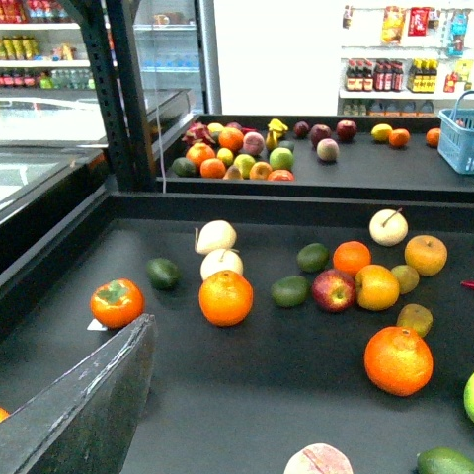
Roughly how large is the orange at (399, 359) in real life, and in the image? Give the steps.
Physical span: about 9.6 cm
Opposite edges: (375, 384), (421, 338)
Span in the image = sqrt((421 - 375)^2 + (384 - 338)^2) = 65 px
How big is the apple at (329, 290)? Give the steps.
Physical span: about 8.1 cm
Opposite edges: (311, 290), (355, 290)
Span in the image = 355 - 311 = 44 px
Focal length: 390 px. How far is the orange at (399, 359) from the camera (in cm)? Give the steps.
Distance from the camera = focal length * physical span / span in the image = 390 * 9.6 / 65 = 57.6 cm
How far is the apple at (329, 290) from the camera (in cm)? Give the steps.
Distance from the camera = focal length * physical span / span in the image = 390 * 8.1 / 44 = 71.8 cm
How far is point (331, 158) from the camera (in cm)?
147.8
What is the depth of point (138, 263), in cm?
89.5
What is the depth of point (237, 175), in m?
1.175
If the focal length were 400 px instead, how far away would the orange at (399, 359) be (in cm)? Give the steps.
Distance from the camera = focal length * physical span / span in the image = 400 * 9.6 / 65 = 59.1 cm
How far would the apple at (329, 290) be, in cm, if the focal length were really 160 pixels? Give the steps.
Distance from the camera = focal length * physical span / span in the image = 160 * 8.1 / 44 = 29.5 cm
